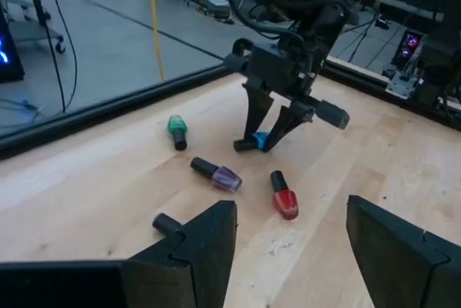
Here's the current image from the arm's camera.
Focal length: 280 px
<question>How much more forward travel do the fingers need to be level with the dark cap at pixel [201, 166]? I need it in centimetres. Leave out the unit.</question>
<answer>19.3</answer>
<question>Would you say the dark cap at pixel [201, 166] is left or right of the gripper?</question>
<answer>left</answer>
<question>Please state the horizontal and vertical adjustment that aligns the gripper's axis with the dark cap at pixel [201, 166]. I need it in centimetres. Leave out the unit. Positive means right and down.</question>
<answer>-8.3, 6.1</answer>
